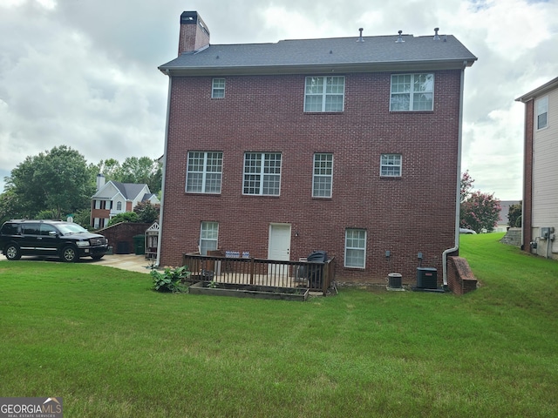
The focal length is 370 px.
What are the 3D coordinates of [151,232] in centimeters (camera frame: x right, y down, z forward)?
(-601, 109, 1723)

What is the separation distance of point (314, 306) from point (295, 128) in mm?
7420

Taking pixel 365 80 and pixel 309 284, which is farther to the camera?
pixel 365 80

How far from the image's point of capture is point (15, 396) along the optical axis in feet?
11.3

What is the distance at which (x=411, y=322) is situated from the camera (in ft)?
23.8

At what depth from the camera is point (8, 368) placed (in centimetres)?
403

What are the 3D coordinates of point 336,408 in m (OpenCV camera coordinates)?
(0.55, 1.91, 3.50)

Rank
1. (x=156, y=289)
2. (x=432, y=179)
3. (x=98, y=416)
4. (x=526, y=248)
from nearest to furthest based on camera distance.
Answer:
(x=98, y=416) → (x=156, y=289) → (x=432, y=179) → (x=526, y=248)

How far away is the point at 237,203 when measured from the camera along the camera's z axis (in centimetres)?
1413

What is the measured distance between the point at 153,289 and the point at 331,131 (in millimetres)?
8295

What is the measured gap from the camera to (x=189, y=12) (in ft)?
52.0

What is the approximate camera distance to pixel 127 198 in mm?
51219

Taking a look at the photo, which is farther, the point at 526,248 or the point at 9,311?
the point at 526,248

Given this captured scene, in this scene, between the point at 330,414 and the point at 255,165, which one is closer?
the point at 330,414

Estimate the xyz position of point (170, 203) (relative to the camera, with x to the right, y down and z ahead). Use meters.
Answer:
(-4.33, -0.23, 14.61)

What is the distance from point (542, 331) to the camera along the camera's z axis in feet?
22.7

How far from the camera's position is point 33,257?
16.1m

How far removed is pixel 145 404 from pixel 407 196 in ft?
37.7

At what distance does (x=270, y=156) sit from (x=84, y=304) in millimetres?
8578

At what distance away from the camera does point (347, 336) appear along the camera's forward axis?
6043 millimetres

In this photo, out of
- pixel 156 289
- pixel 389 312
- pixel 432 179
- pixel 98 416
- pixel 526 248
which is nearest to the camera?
pixel 98 416

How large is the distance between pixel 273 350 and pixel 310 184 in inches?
361

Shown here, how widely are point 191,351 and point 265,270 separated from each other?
860 cm
